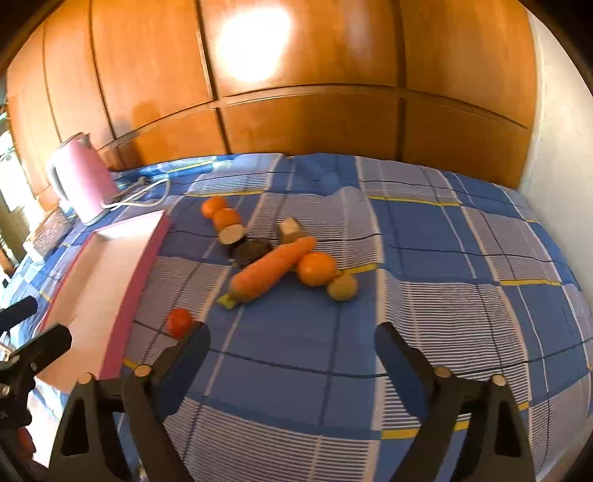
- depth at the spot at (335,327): 0.193 metres
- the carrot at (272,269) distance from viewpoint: 0.215 metres
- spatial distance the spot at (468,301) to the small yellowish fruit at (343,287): 0.148 metres
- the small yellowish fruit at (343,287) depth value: 0.203 metres
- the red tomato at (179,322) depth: 0.186 metres
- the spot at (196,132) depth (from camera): 0.461 metres
